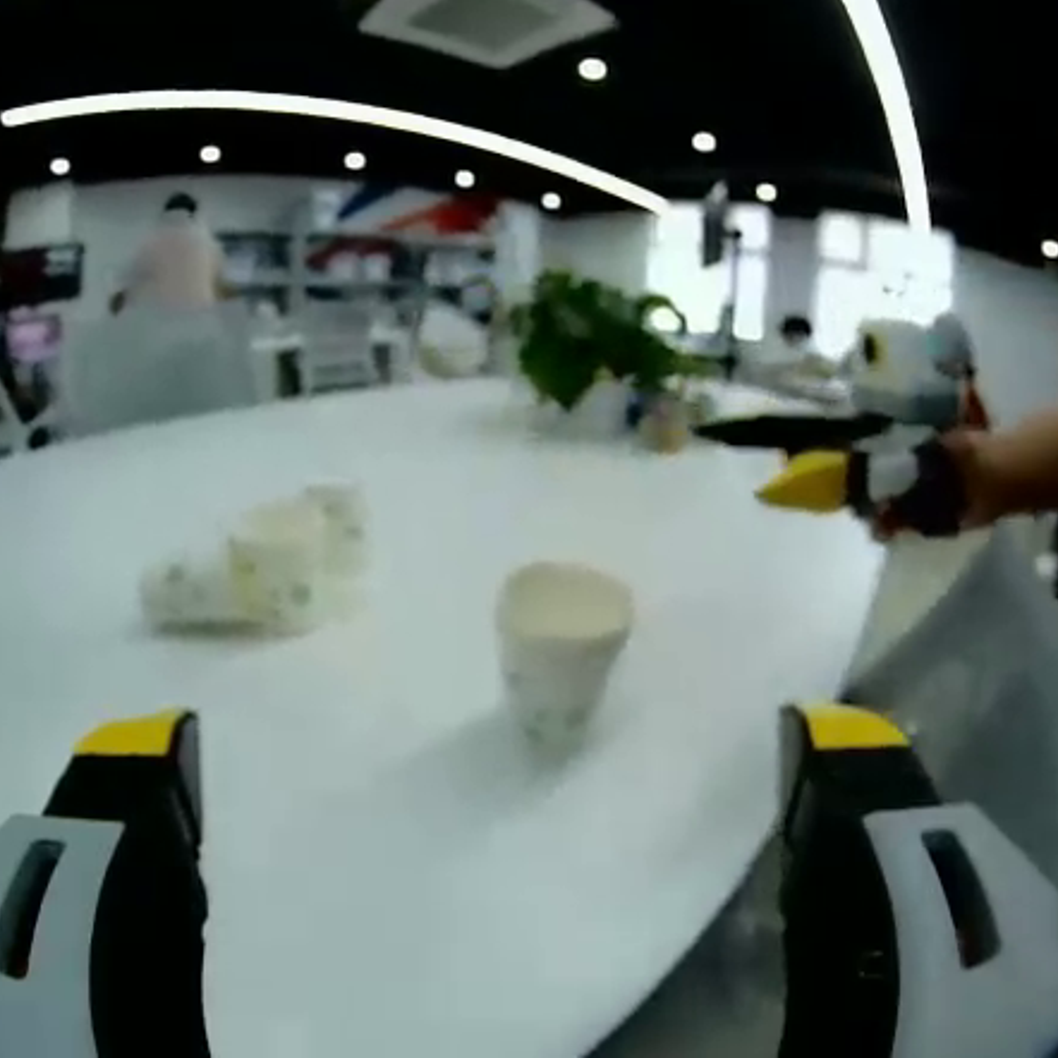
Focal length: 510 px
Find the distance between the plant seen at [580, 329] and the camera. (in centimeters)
78.3 cm
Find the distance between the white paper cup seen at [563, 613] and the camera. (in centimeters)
24.1 cm
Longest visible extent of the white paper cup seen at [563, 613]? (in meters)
0.093 m
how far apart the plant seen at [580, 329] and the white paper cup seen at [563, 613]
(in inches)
25.4 in
